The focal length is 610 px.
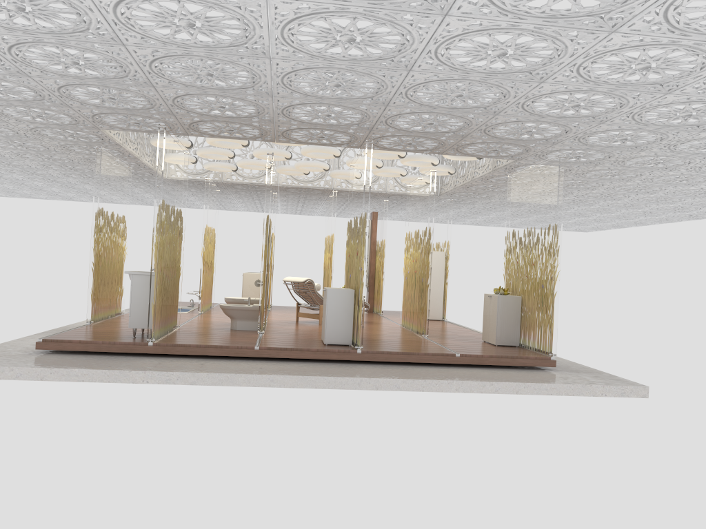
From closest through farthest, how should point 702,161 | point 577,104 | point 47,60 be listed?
point 47,60 < point 577,104 < point 702,161

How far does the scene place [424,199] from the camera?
32.2 feet

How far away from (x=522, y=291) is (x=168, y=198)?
5.04 m

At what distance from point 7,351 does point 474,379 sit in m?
5.38

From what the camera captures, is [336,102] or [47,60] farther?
[336,102]

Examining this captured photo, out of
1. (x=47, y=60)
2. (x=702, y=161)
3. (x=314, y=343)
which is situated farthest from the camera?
(x=702, y=161)

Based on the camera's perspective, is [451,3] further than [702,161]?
No

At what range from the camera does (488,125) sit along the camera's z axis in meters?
7.30

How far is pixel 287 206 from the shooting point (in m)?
18.5

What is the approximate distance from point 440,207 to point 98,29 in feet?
32.0

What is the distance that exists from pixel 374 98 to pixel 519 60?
1762 mm

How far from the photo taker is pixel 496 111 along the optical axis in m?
6.68

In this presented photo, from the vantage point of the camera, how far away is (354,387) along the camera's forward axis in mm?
6553

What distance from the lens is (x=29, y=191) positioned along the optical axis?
17.9 metres

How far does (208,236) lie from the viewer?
11926 mm

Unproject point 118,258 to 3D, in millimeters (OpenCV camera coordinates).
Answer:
(-3902, -98, 10192)

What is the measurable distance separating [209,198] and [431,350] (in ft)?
19.2

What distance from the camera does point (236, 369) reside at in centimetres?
668

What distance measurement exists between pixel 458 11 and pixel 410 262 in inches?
262

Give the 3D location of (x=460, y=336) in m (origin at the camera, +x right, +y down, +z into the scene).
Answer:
(1.74, 1.17, 9.90)

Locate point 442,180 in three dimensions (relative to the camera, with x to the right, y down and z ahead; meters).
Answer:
(2.05, -1.91, 13.91)

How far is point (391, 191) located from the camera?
14.1m

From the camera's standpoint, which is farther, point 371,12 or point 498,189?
point 498,189
